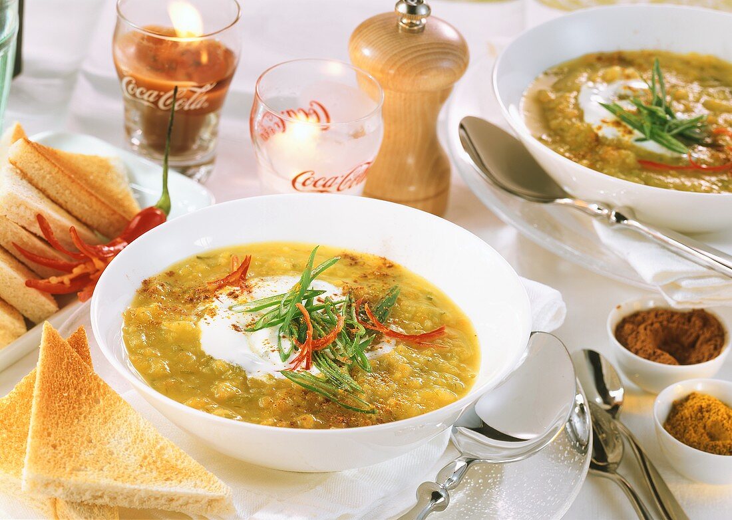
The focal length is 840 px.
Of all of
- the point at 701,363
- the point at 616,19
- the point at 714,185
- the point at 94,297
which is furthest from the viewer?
the point at 616,19

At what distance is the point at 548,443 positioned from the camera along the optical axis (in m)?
2.06

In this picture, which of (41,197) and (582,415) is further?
(41,197)

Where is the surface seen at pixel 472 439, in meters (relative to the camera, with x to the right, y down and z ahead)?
(0.26, 0.44, 2.05)

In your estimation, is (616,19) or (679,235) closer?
(679,235)

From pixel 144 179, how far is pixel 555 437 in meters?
1.72

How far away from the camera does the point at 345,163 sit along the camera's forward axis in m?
2.81

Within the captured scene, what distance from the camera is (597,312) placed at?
9.04 feet

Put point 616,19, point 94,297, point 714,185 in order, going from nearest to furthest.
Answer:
1. point 94,297
2. point 714,185
3. point 616,19

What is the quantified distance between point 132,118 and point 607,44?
2003mm

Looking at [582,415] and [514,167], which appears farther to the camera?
[514,167]

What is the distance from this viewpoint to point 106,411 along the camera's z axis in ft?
6.17

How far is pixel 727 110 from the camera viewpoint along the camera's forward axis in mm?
3201

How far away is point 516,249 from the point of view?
300 centimetres

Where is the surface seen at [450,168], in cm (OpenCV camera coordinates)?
(32, -35, 318)

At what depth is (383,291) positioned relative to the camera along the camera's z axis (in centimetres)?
220

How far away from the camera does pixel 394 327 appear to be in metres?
2.07

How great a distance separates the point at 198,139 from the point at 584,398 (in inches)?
69.8

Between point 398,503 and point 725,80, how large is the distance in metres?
2.43

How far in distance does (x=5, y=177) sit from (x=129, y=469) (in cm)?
123

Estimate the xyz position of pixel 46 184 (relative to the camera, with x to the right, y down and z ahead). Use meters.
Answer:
(-1.02, -0.24, 2.69)

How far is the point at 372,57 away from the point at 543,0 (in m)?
2.12

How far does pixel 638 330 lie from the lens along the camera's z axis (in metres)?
2.49
